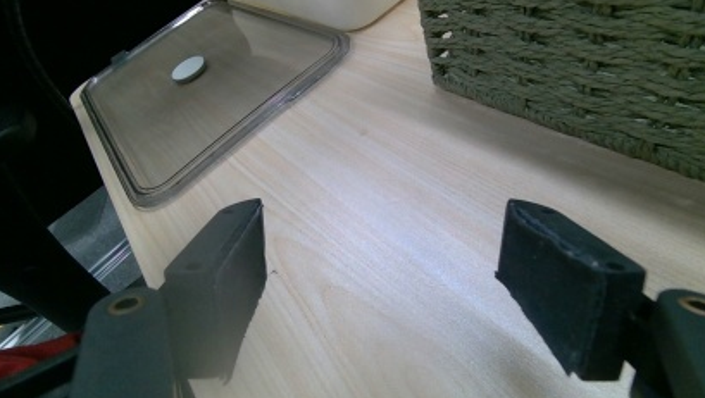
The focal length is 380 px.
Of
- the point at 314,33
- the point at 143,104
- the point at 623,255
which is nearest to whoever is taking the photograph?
the point at 623,255

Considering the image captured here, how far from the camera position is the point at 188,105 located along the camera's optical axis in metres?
0.320

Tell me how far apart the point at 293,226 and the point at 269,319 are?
50 mm

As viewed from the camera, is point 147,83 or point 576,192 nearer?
point 576,192

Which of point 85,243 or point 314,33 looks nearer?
point 314,33

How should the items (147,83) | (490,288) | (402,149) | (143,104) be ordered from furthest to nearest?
(147,83) > (143,104) > (402,149) > (490,288)

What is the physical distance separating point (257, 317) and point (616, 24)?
0.597 feet

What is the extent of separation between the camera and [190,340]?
0.229 feet

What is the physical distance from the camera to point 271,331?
0.166 meters

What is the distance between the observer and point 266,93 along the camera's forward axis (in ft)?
0.945

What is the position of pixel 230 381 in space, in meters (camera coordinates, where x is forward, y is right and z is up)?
(0.158, -0.052, -0.078)

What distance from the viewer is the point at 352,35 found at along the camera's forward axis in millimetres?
301

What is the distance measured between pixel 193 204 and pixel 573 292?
0.722ft

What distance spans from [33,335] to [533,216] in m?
1.529

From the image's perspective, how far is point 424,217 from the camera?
6.86 inches

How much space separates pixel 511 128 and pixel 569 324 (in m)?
0.135

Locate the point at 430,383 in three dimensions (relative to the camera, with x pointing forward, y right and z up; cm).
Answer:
(13.2, 2.7, -6.5)

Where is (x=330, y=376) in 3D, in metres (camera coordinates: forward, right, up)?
(0.145, -0.009, -0.069)

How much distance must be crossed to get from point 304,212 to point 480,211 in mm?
90

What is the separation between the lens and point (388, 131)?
21.7 cm

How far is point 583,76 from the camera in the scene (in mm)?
150

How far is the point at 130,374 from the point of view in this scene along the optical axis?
5.0 centimetres

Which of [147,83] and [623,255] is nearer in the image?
[623,255]
